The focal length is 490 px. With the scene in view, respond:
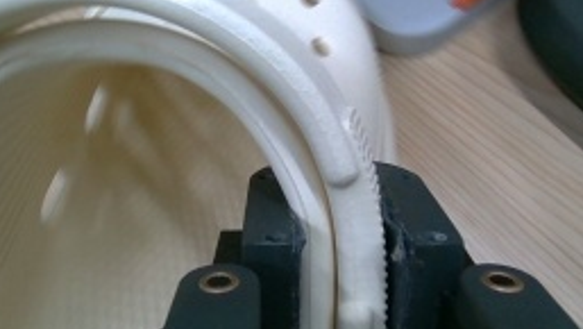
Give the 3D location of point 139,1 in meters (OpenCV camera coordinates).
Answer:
(-0.023, -0.025, 0.076)

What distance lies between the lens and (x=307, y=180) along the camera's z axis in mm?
83

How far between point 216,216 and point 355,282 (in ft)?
0.355

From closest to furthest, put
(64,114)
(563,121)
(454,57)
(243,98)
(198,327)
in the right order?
(198,327) < (243,98) < (64,114) < (563,121) < (454,57)

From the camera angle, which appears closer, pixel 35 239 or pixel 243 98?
pixel 243 98

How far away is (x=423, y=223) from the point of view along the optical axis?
0.080 m

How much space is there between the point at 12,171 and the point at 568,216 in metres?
0.169

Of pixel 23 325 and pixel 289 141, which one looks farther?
pixel 23 325

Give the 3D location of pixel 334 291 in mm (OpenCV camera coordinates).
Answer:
(7, 22, 83)

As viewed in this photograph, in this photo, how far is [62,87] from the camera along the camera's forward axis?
0.116 metres

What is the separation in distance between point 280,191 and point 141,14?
0.039 meters

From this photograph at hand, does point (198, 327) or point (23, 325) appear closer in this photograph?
point (198, 327)

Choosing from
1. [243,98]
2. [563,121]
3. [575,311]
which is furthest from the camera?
[563,121]

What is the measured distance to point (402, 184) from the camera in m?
0.095

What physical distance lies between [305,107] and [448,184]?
11.7cm

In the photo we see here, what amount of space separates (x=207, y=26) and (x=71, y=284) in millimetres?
124

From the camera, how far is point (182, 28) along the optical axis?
7.8 centimetres

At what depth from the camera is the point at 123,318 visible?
0.166 meters

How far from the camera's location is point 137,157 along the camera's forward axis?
0.185 metres

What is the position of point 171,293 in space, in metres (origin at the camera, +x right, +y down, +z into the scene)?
(-0.042, 0.045, 0.170)

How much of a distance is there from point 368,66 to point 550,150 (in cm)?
8.6

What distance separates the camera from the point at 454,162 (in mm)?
184

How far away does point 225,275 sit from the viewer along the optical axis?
0.072 meters
